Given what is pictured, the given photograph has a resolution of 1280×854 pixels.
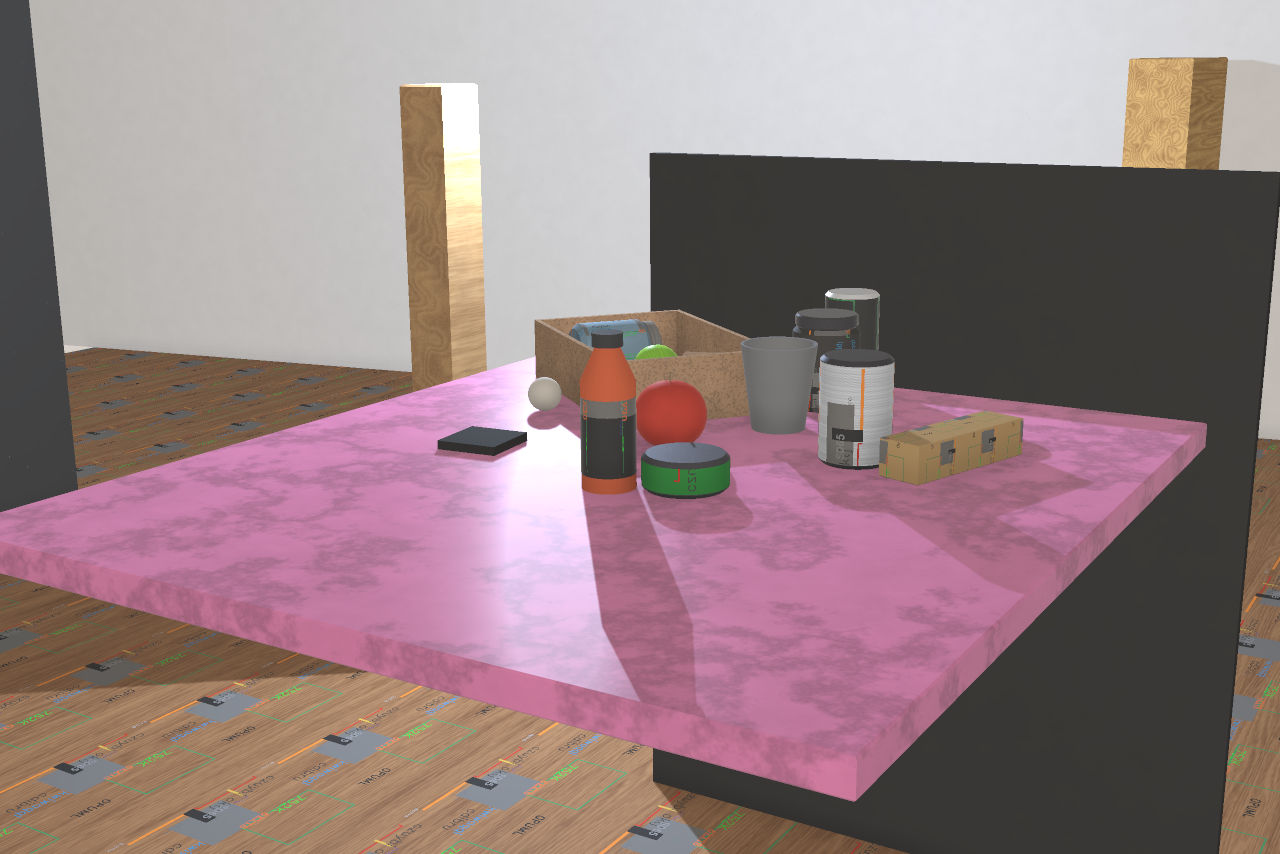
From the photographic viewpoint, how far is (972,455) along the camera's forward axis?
1498 millimetres

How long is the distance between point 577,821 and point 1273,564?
2.019m

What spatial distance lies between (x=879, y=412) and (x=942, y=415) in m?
0.259

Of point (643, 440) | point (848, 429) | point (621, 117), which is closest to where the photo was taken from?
point (848, 429)

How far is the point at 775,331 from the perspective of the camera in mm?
2244

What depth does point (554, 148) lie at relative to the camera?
5.423 metres

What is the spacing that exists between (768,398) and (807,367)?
0.054 meters

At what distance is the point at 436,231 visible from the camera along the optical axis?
111.61 inches

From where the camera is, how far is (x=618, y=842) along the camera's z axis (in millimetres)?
2349

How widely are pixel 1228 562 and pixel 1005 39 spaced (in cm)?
316.2

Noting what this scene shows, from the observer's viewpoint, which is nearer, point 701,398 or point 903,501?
point 903,501

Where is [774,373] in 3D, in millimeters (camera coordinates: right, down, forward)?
(145, -58, 1621)

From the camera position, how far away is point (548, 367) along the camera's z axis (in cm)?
189.2

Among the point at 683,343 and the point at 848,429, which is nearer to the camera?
the point at 848,429

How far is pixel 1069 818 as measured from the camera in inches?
84.96

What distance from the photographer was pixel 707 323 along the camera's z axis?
1.896m

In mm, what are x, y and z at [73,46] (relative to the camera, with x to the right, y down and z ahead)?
(-2290, -1538, 6095)
